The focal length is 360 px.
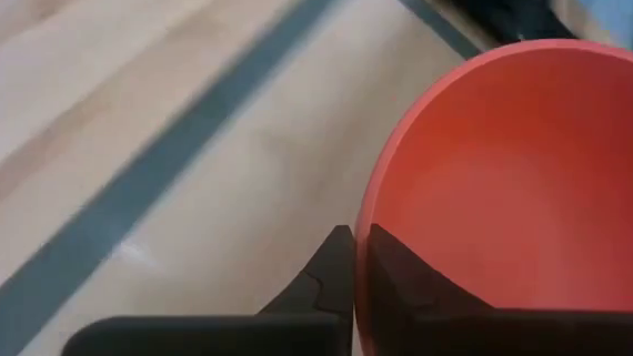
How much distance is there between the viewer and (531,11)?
338 mm

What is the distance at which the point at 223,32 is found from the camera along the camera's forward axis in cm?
23.5

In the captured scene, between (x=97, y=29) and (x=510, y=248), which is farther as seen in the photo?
(x=97, y=29)

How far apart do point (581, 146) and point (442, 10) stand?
0.243 metres

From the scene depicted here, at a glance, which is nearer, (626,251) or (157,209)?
(626,251)

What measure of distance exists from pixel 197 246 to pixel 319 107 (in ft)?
0.396

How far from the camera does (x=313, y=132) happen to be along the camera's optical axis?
23.8 centimetres

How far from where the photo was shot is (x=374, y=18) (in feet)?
0.963

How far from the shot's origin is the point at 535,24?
343mm

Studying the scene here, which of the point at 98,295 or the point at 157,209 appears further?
the point at 157,209

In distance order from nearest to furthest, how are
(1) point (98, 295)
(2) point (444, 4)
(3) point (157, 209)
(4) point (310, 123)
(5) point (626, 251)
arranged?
1. (5) point (626, 251)
2. (1) point (98, 295)
3. (3) point (157, 209)
4. (4) point (310, 123)
5. (2) point (444, 4)

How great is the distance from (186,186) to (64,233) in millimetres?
59

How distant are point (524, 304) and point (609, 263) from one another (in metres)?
0.037

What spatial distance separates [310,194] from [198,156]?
7.0 centimetres

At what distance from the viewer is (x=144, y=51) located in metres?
0.210

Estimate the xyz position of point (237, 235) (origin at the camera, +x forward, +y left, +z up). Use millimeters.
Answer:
(200, 44, -32)

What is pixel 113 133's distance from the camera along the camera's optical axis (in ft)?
0.626

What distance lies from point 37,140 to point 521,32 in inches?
15.36

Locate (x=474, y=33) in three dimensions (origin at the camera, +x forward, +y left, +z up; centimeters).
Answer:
(34.2, -15.3, 13.9)

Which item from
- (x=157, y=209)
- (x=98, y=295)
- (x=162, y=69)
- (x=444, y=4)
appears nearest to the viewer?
(x=98, y=295)

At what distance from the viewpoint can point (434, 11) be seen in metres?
0.328

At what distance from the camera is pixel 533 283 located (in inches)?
5.60

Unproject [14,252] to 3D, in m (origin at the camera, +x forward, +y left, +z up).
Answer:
(0.160, 0.134, -0.033)
